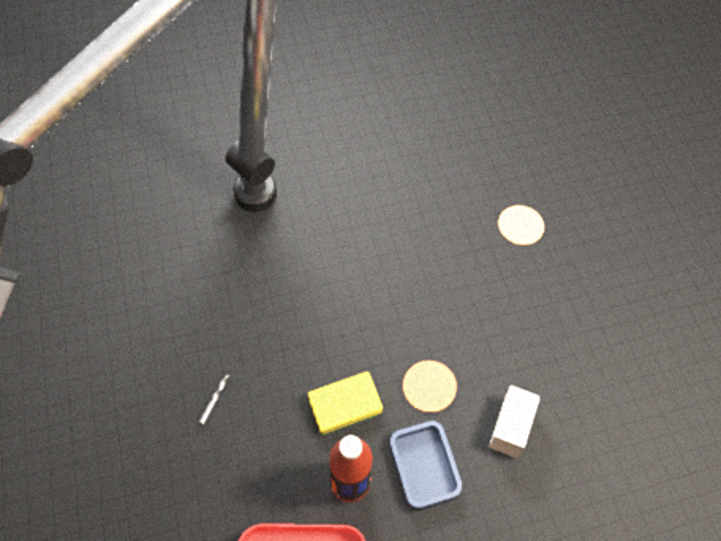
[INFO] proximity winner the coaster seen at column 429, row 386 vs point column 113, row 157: coaster seen at column 429, row 386
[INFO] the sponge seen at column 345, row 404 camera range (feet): 4.5
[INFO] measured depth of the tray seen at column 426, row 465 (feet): 4.4
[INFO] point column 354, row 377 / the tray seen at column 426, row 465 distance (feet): 0.6
